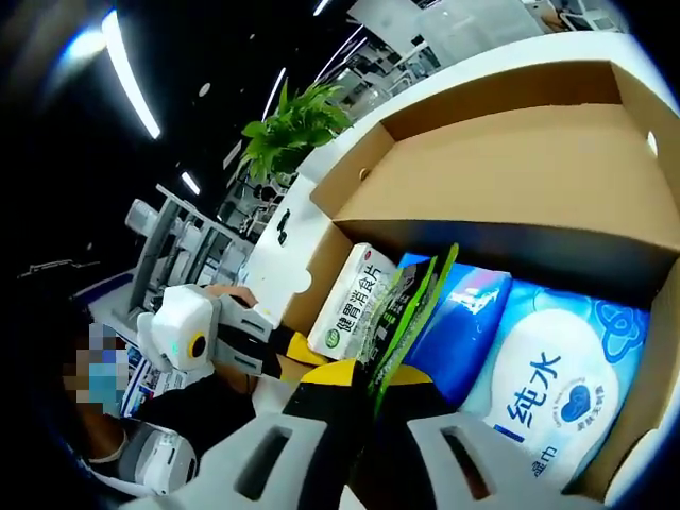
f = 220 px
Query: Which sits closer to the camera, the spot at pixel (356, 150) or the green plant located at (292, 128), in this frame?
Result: the spot at pixel (356, 150)
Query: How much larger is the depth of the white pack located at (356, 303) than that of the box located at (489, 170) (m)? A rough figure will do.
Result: about 0.08 metres
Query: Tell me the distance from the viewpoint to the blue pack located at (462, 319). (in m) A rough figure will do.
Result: about 0.11 metres
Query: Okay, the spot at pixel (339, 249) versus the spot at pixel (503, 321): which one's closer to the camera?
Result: the spot at pixel (503, 321)
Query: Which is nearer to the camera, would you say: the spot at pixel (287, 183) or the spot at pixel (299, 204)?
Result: the spot at pixel (299, 204)
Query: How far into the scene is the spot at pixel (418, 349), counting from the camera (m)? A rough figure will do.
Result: about 0.12 metres
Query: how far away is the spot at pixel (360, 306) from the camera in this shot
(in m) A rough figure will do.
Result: about 0.20 metres
